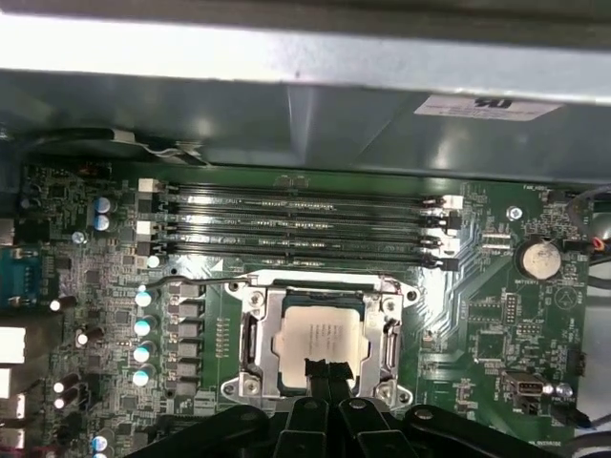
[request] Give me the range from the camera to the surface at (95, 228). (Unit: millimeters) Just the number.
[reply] 199
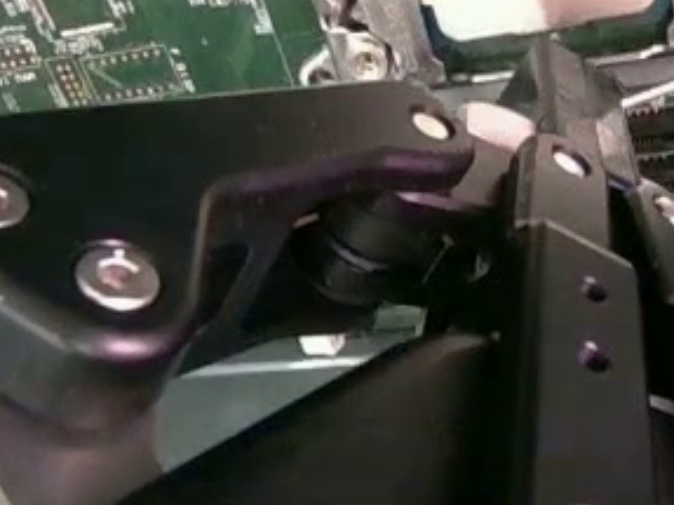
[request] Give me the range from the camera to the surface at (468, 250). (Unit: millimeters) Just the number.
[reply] 113
